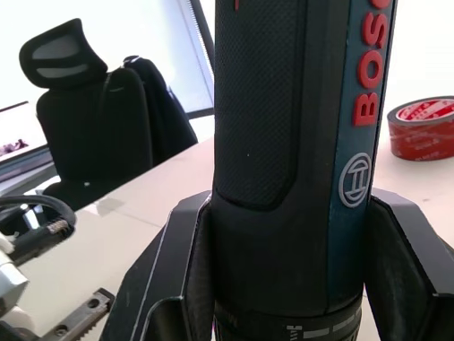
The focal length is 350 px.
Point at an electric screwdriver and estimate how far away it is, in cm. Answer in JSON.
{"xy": [304, 41], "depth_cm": 6.0}
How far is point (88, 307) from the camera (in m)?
0.179
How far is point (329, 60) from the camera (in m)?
0.060
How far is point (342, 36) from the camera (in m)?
0.060
